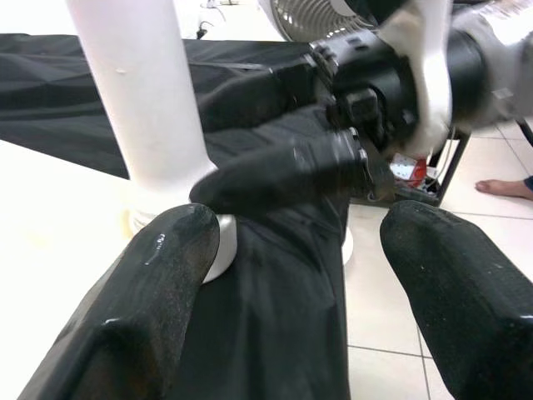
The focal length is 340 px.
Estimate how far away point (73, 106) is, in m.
0.315
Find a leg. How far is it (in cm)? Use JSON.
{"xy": [142, 100], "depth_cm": 13.4}
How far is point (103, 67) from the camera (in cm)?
12.7
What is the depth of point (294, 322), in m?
0.173
